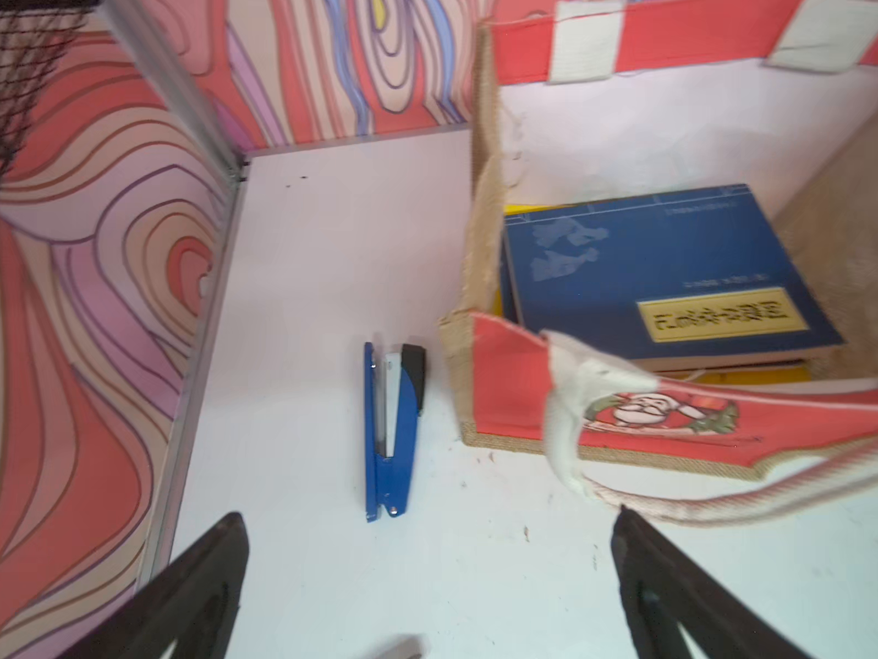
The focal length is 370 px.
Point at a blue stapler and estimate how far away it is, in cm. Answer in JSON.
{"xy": [396, 381], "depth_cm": 35.8}
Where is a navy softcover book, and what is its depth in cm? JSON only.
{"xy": [664, 276], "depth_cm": 25.6}
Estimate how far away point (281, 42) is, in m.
0.449
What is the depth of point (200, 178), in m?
0.512
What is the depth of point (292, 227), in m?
0.479
